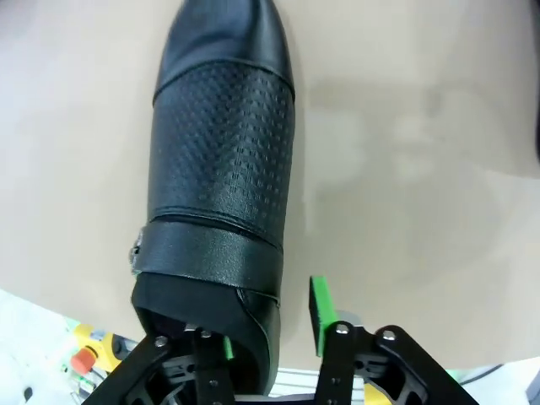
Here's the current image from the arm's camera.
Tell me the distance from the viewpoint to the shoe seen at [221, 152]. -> 13.1 cm
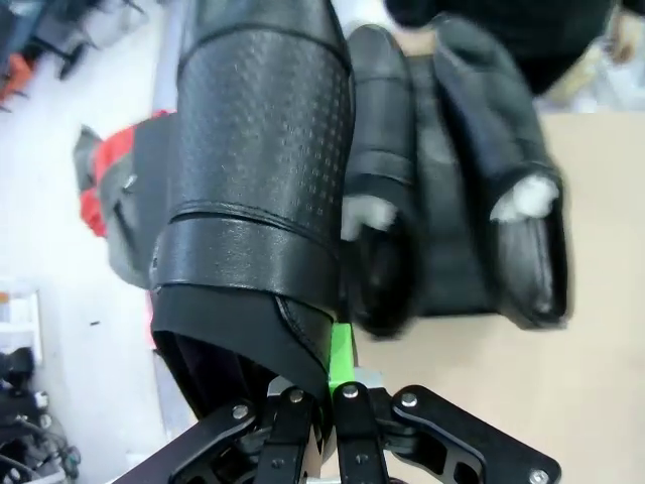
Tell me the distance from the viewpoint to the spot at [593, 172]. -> 36.2 cm
